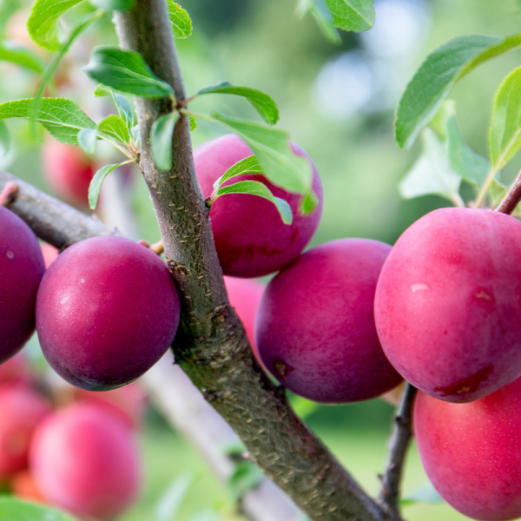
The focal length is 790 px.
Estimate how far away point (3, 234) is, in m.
0.228
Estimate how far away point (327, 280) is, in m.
0.249
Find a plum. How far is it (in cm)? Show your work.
Position in the image: (327, 324)
Opposite edges: (324, 402), (329, 242)
Apparent size = sqrt((329 - 324)^2 + (402 - 242)^2) = 160 px
Actual size: about 5.1 cm
Distance from the camera = focal length * actual size / apparent size = 790 * 5.1 / 160 = 25.2 cm
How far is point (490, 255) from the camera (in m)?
0.210
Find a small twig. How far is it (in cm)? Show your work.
Position in the image: (397, 455)
Opposite edges: (388, 517), (409, 384)
Apparent size = sqrt((409 - 388)^2 + (517 - 384)^2) = 135 px
Actual size: about 4.7 cm
Distance from the camera = focal length * actual size / apparent size = 790 * 4.7 / 135 = 27.5 cm
